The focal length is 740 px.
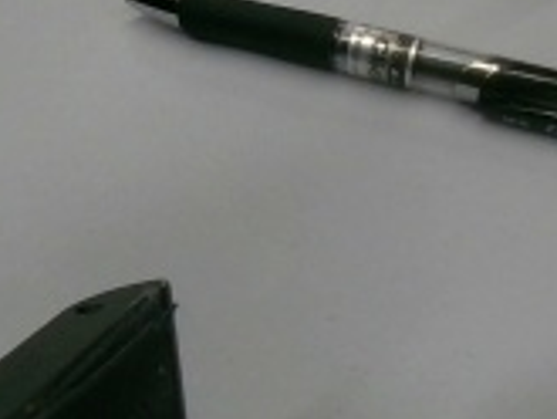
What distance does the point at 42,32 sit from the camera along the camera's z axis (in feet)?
0.652

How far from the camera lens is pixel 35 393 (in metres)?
0.069

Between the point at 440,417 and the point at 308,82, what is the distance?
3.47 inches

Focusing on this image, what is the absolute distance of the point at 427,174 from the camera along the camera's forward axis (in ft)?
0.517

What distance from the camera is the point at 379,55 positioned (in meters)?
0.170

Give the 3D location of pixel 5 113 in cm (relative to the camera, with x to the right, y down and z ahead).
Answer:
(-5.9, -2.1, 18.3)

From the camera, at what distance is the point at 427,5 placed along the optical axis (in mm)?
192

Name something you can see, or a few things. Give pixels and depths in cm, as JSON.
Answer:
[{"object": "pen", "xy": [430, 69], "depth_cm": 16.7}]

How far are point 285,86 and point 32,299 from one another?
72mm

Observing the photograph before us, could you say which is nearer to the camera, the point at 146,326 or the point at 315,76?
the point at 146,326

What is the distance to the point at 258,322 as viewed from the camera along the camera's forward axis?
0.461ft

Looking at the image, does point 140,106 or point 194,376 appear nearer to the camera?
point 194,376

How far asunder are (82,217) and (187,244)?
23 mm

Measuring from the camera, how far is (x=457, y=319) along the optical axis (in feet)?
0.442

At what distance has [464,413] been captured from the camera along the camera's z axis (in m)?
0.123

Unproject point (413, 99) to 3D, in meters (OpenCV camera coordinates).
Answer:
(0.032, -0.026, 0.171)

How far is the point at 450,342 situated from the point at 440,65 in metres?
0.067
